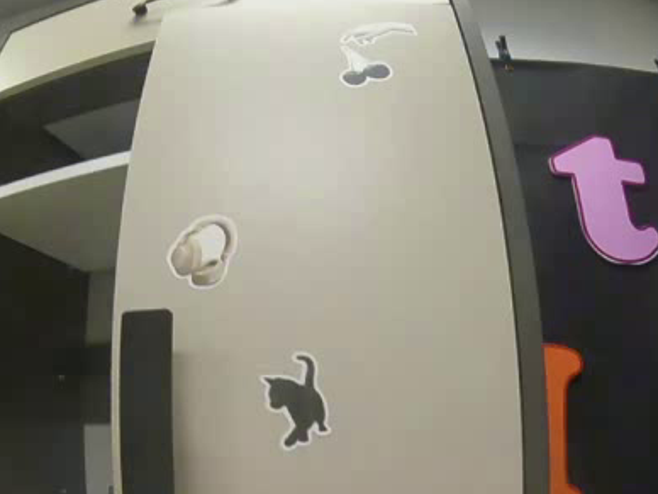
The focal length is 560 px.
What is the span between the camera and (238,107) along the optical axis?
39.2cm

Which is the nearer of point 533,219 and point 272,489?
point 272,489

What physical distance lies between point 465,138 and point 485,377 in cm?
18.3

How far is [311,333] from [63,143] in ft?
1.713

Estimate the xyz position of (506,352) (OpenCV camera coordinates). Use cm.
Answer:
(10.2, 6.4, 29.4)

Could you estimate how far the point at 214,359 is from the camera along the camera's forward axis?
0.306 m

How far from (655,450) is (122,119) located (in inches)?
35.95

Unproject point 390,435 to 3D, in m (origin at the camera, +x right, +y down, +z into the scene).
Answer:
(0.035, 0.115, 0.278)

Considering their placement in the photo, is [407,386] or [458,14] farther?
[458,14]

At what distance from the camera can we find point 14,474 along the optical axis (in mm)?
472

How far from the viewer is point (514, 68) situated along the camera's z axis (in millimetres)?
1038

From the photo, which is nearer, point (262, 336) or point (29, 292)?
point (262, 336)

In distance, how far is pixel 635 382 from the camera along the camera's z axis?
2.385ft

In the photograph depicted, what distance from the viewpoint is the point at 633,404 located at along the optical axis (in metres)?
0.713

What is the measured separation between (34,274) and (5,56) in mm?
312

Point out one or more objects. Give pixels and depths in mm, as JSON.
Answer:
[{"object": "black vertical handle", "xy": [148, 428], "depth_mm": 256}]

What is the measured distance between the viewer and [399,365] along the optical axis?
29.5cm

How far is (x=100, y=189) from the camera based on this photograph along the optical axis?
1.529 ft
